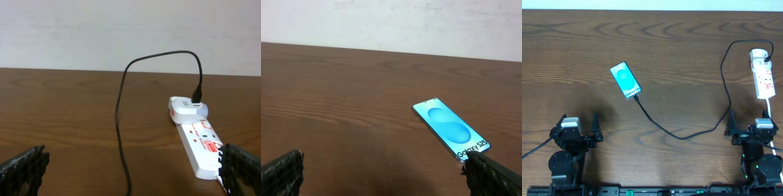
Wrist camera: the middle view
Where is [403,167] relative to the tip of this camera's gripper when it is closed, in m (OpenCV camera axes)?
(0.023, 0.070, 0.168)

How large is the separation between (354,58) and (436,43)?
273 millimetres

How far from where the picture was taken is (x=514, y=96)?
444mm

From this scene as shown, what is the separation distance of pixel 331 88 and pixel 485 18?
0.491m

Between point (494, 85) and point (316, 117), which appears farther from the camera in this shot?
point (494, 85)

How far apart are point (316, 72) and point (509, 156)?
1.500ft

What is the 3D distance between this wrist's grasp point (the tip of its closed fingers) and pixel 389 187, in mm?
168

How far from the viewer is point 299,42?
0.597 metres

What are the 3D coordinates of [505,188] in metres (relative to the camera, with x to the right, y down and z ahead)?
(0.043, 0.034, 0.068)

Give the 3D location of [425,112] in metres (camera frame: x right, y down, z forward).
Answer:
(0.068, 0.029, 0.355)

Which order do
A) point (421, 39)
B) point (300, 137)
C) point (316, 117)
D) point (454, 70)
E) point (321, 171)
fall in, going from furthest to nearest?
point (421, 39) > point (454, 70) > point (316, 117) > point (300, 137) > point (321, 171)

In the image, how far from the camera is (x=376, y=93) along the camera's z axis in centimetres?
40.9

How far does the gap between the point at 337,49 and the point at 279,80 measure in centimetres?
23.2

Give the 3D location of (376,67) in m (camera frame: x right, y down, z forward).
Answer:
(-0.042, -0.089, 0.510)

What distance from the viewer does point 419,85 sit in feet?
1.465

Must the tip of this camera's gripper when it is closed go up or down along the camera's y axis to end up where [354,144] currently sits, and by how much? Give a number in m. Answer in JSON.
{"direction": "down", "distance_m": 0.043}

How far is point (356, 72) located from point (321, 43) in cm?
22.2

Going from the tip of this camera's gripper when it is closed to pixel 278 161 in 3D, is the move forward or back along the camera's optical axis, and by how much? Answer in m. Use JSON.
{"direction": "back", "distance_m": 0.019}

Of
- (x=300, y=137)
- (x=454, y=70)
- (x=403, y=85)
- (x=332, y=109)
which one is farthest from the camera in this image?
(x=454, y=70)

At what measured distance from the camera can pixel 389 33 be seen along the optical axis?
57.3 cm

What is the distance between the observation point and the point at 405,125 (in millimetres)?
334

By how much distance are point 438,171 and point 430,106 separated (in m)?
0.142

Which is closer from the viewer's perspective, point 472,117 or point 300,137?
point 300,137

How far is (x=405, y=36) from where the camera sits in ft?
1.896

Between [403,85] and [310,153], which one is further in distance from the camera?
[403,85]

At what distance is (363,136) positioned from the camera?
30.3cm

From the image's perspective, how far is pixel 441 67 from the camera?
21.14 inches
